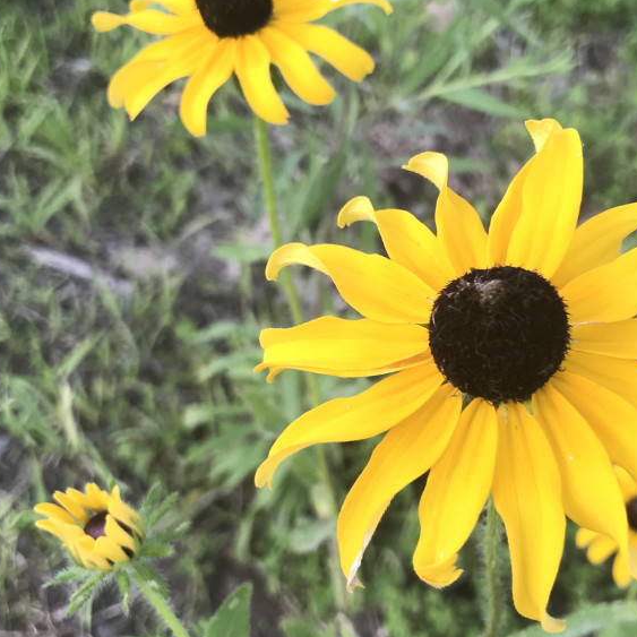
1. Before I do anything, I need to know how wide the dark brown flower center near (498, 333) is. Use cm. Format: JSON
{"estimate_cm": 1.9}
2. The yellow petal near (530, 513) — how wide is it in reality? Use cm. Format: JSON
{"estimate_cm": 0.8}
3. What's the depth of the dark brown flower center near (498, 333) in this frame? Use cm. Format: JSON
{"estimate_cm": 13.2}
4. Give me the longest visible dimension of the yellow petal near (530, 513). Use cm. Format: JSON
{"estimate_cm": 3.1}
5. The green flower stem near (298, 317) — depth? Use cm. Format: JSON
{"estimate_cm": 20.8}
